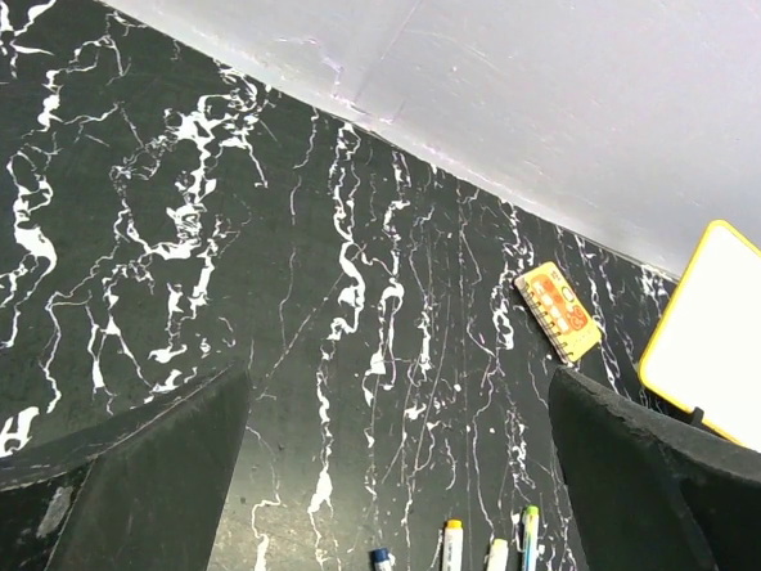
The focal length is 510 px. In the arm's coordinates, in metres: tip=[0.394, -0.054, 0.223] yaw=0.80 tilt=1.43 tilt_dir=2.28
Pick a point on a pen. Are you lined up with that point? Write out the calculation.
Pen: pixel (532, 513)
Where the gripper would land if it went straight down: (210, 490)
Gap right in the picture: about 0.258 m
Gap up in the picture: about 0.008 m, after correcting for the viewing angle (in raw pixels, the point is below the landing spot)
Picture right, in the arm's axes = (cos(yaw), sin(yaw)) = (cos(0.80), sin(0.80)) = (0.697, 0.717)
Picture up, in the arm's axes = (-sin(yaw), cos(yaw)) = (-0.717, 0.697)
Move = gap right * picture right + gap up * picture up = 0.258 * (0.697, 0.717) + 0.008 * (-0.717, 0.697) = (0.174, 0.191) m
Goal = tip + move = (0.394, -0.054) + (0.174, 0.191) = (0.568, 0.137) m
Length of the move = sqrt(0.174^2 + 0.191^2) = 0.258 m
Lined up (within 0.02 m)? 0.258 >= 0.02, so no
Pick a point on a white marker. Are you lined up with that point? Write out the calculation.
White marker: pixel (498, 553)
Where the gripper would land if it went straight down: (210, 490)
Gap right in the picture: about 0.218 m
Gap up in the picture: about -0.024 m
Picture right, in the arm's axes = (cos(yaw), sin(yaw)) = (cos(0.80), sin(0.80)) = (0.697, 0.717)
Picture up, in the arm's axes = (-sin(yaw), cos(yaw)) = (-0.717, 0.697)
Move = gap right * picture right + gap up * picture up = 0.218 * (0.697, 0.717) + (-0.024) * (-0.717, 0.697) = (0.169, 0.140) m
Goal = tip + move = (0.394, -0.054) + (0.169, 0.140) = (0.563, 0.086) m
Length of the move = sqrt(0.169^2 + 0.140^2) = 0.219 m
Lined up (within 0.02 m)? 0.219 >= 0.02, so no
